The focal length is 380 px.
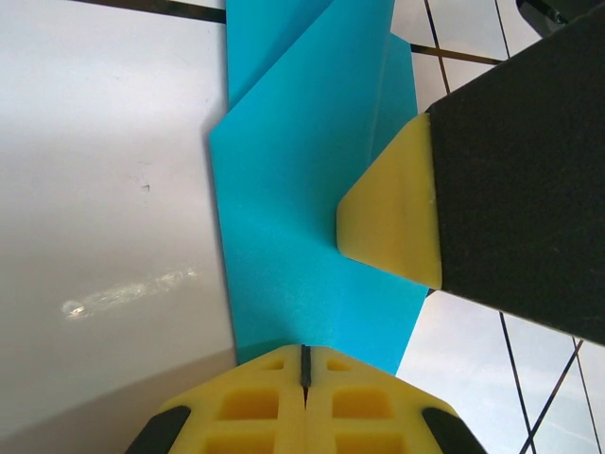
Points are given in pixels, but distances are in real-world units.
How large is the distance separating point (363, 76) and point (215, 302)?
9.4 centimetres

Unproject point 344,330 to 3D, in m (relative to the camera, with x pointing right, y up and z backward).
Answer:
(0.013, -0.031, -0.113)

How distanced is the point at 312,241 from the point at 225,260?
0.092 ft

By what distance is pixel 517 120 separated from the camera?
6.1 centimetres

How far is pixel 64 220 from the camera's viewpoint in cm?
7.1

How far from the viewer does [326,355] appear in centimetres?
8.5

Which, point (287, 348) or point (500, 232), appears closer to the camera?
point (500, 232)

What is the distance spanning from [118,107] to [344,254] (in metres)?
0.070

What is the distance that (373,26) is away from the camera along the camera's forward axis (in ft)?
0.459

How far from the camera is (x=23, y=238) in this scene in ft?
0.218

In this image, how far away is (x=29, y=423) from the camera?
0.064m

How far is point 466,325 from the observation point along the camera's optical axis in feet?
0.535

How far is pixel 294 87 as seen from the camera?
11.1 cm

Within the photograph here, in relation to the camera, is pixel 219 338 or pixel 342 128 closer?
pixel 219 338

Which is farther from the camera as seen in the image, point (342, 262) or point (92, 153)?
point (342, 262)

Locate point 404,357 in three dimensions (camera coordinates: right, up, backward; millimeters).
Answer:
(37, -45, -132)

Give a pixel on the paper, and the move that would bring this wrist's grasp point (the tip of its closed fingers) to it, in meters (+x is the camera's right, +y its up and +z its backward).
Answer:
[302,189], offset (-0.001, 0.046, -0.015)

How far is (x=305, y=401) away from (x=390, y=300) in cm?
7.0
